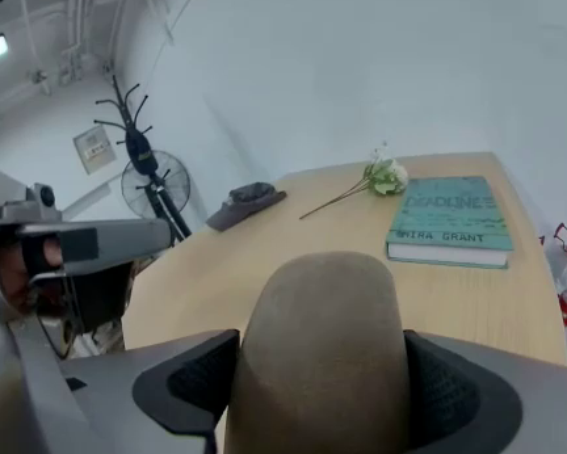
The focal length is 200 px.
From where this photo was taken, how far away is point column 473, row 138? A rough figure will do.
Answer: 537 mm
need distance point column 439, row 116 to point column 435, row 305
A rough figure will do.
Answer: 786 mm
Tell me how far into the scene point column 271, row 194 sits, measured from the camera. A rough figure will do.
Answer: 788 mm
